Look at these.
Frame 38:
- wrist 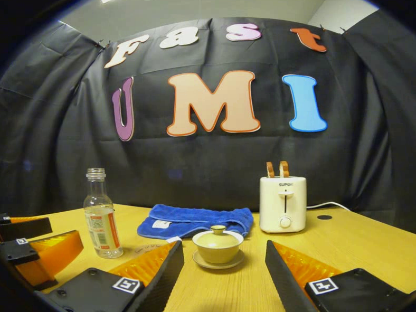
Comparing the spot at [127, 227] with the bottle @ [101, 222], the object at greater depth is the spot at [127, 227].
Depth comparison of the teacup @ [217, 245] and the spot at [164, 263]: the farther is the teacup @ [217, 245].
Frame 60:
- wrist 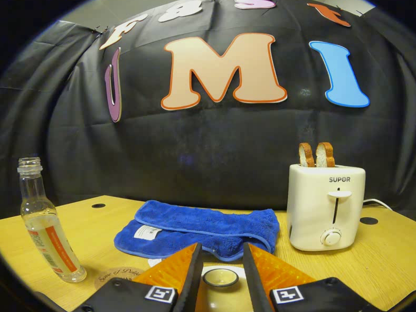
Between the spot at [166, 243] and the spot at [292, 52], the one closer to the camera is the spot at [166, 243].
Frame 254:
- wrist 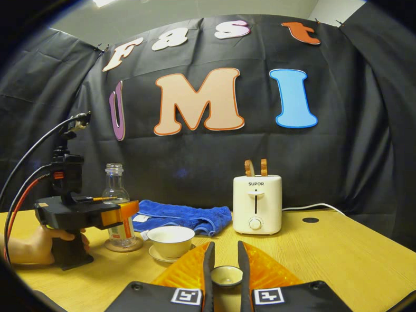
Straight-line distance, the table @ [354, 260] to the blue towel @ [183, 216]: 46.1 centimetres.
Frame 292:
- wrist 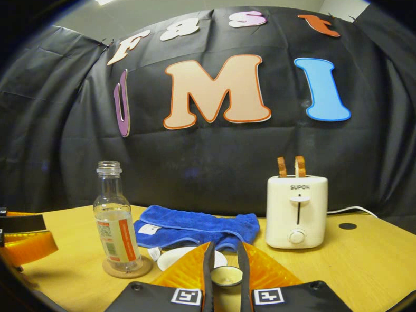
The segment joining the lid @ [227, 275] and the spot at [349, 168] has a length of 54.9 centimetres.
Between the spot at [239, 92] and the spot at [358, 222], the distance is 63.5 centimetres.
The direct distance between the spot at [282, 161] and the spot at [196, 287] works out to 37.9 centimetres.
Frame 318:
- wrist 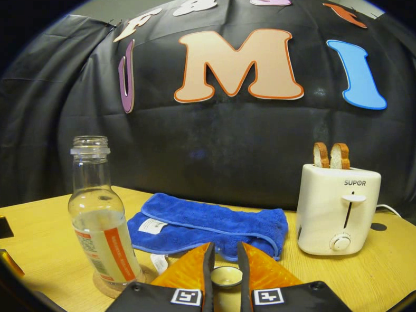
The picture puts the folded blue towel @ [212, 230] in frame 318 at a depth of 28.3 centimetres.
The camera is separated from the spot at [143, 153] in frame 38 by 73.9 centimetres.
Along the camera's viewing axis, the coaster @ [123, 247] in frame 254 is 29.6 centimetres out.
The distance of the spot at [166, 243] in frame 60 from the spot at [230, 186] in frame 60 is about 28.6 centimetres.
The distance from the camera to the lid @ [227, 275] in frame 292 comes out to 9.5 centimetres.
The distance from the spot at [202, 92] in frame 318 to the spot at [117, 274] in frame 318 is 51.6 centimetres.
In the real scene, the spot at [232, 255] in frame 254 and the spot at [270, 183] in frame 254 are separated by 20.9 centimetres, point to point.
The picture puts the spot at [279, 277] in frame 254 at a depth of 6.8 centimetres.
